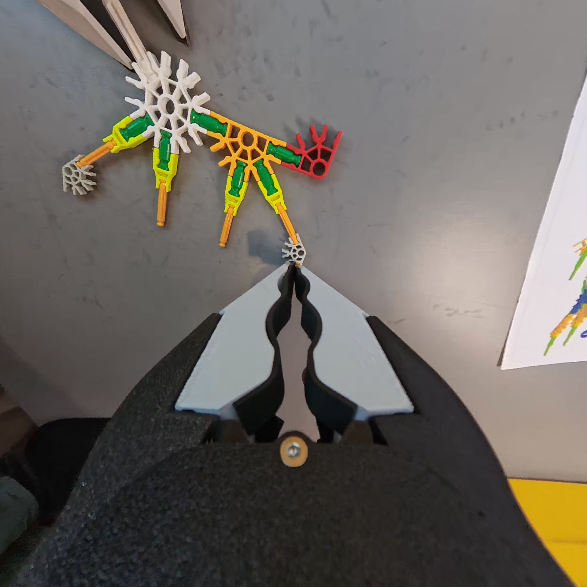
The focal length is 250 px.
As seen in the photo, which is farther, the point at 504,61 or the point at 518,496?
the point at 518,496

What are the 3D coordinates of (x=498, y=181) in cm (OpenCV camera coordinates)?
(11.1, -6.1, 13.4)

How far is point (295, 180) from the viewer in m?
0.135

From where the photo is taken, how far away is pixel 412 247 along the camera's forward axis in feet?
0.493

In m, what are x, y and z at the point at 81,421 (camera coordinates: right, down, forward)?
(-0.184, 0.111, 0.214)

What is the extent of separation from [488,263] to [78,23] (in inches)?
8.99

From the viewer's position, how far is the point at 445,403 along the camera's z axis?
2.57 inches

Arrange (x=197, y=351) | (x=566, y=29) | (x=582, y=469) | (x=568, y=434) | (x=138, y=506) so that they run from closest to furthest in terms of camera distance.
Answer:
(x=138, y=506) < (x=197, y=351) < (x=566, y=29) < (x=568, y=434) < (x=582, y=469)

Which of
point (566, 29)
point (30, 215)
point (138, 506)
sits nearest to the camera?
point (138, 506)

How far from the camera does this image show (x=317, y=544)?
0.040m

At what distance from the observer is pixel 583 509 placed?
225 mm

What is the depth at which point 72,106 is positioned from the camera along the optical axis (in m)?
0.121

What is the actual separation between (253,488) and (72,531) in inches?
1.28

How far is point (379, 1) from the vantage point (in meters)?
0.105

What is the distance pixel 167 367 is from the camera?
0.245ft

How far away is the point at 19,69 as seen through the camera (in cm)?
11.5

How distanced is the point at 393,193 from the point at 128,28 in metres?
0.140

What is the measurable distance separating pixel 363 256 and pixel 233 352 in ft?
0.346

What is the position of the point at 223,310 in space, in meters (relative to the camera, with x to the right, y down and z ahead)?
(-0.029, 0.007, 0.101)

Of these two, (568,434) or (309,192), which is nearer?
(309,192)

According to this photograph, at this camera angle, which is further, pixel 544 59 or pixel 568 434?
pixel 568 434

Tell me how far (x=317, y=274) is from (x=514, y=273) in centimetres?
12.5

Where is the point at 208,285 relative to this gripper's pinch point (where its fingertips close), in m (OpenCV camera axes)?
(-0.056, 0.009, 0.010)

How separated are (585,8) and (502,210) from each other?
0.082 meters

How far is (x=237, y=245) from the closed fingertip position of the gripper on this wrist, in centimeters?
3.7

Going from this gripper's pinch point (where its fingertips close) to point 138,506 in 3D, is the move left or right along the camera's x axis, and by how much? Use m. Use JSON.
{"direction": "left", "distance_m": 0.028}

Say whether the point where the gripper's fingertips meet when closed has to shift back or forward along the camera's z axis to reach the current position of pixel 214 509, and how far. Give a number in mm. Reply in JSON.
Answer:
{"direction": "back", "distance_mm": 109}
